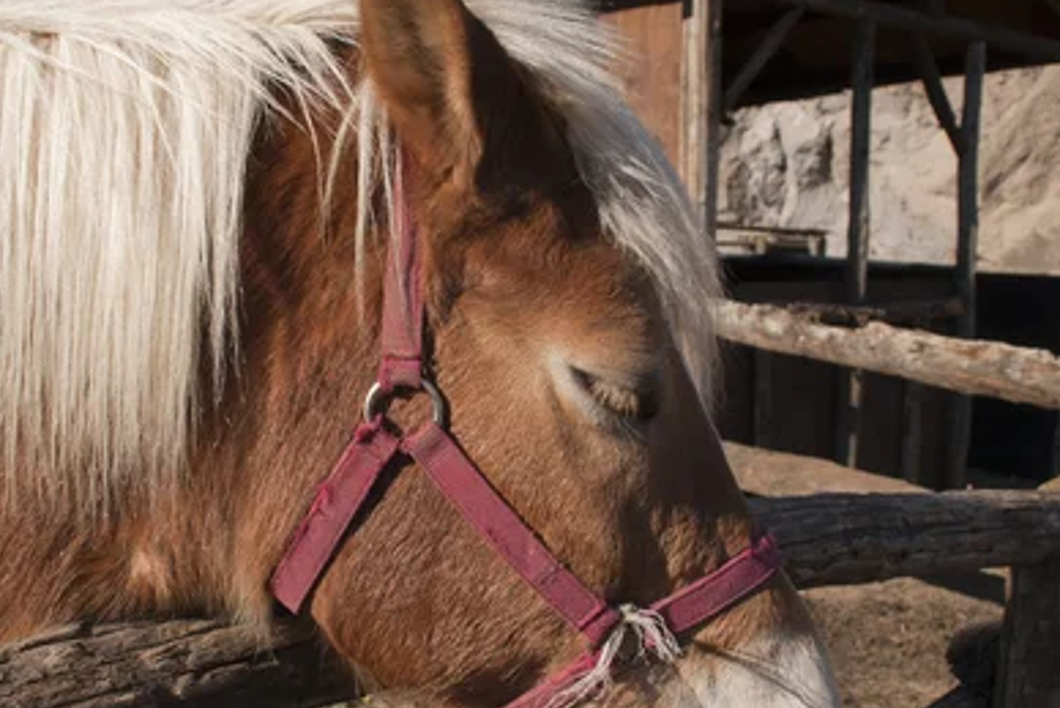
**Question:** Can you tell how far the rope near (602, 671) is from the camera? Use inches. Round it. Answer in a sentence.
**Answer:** Relative to the camera, the rope near (602, 671) sits at a depth of 36 inches.

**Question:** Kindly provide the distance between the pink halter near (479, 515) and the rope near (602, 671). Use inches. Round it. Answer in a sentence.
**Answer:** The segment joining the pink halter near (479, 515) and the rope near (602, 671) has a length of 5 inches.

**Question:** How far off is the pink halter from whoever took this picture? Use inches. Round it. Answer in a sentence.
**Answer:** The pink halter lies at roughly 35 inches from the camera.

